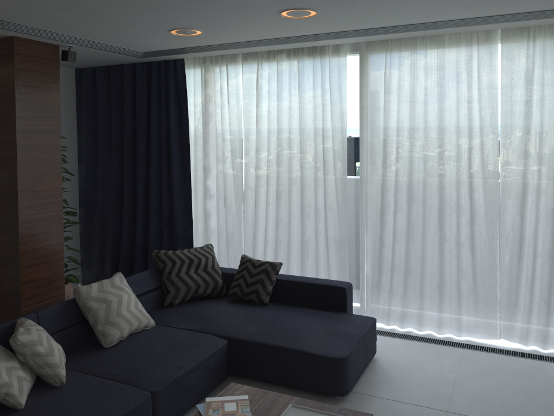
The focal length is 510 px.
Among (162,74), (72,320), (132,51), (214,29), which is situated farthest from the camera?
(162,74)

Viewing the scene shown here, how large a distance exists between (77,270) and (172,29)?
3.53 meters

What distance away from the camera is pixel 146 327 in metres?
3.80

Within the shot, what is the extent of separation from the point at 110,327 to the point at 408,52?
3.23 metres

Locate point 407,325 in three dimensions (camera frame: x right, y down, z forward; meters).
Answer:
(1.15, 1.03, 4.64)

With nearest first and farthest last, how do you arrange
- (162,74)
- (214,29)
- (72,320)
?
(72,320) < (214,29) < (162,74)

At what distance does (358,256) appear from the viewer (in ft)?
16.1

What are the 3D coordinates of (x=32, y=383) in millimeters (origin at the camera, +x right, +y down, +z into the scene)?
(-1333, 949, 2893)

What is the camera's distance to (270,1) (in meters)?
3.08

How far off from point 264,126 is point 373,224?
4.73ft

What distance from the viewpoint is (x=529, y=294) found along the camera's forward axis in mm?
4174

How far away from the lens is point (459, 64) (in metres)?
4.15

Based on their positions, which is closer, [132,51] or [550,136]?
[550,136]

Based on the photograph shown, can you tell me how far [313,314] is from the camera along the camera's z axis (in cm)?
410

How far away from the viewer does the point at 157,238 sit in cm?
571

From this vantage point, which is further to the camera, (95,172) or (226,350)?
(95,172)

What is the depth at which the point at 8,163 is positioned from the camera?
4204 mm

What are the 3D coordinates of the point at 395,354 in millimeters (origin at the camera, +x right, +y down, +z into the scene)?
(924, 1141, 4138)

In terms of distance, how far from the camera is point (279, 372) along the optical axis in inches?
141

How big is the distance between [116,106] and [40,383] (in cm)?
348

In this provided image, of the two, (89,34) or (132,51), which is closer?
(89,34)

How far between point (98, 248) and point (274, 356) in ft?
10.8

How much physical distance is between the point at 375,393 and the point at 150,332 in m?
1.61
